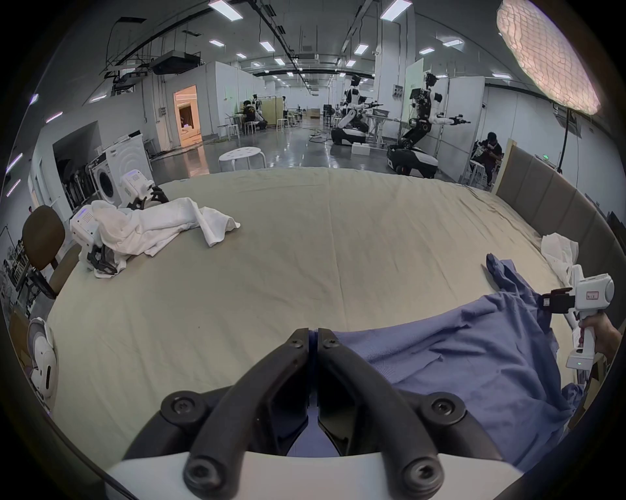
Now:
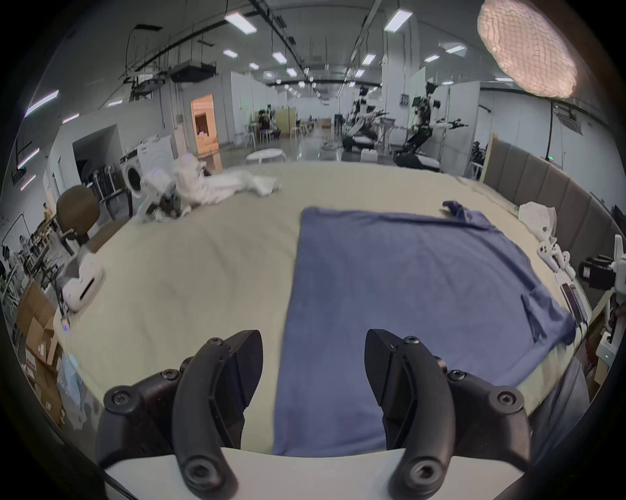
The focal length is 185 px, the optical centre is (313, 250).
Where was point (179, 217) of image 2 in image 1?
[114, 274]
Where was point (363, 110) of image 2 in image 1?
[355, 100]
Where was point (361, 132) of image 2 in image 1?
[351, 123]
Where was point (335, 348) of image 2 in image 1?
out of view
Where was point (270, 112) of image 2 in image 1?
[256, 102]
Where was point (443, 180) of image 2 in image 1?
[460, 198]
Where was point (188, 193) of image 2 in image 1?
[115, 245]
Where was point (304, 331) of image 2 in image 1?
out of view
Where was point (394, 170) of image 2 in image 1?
[394, 183]
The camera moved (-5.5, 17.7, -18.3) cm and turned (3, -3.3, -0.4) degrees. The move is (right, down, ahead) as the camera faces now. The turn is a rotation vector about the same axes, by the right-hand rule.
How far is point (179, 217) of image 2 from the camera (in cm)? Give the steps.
Match in image 1: (114, 274)
Lens distortion: too large to triangulate
Estimated depth ≈ 46.3 cm
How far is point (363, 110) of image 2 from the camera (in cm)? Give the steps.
Match in image 1: (355, 100)
Lens distortion: too large to triangulate
Estimated depth ≈ 298.1 cm
